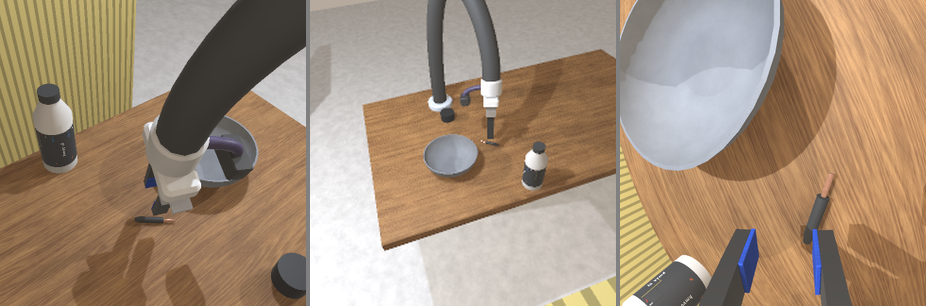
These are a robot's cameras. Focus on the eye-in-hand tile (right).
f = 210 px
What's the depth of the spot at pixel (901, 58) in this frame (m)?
It's about 0.109 m away.
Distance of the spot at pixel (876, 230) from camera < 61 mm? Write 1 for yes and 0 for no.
0
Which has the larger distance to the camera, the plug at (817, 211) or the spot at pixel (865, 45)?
I think the plug at (817, 211).
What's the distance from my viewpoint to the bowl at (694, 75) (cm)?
Close to 16.7 cm.
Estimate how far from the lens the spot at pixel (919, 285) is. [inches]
Its depth is about 5.1 in.
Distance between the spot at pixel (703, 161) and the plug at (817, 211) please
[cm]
It's about 8.2 cm.
